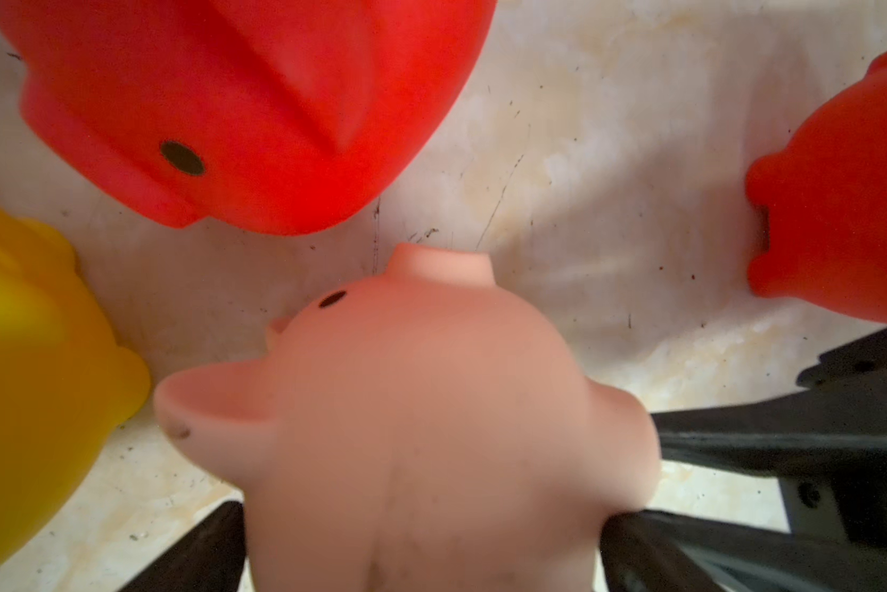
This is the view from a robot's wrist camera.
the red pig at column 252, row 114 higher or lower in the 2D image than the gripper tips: Higher.
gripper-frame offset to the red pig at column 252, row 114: 2.8 cm left, then 8.9 cm up, then 0.5 cm forward.
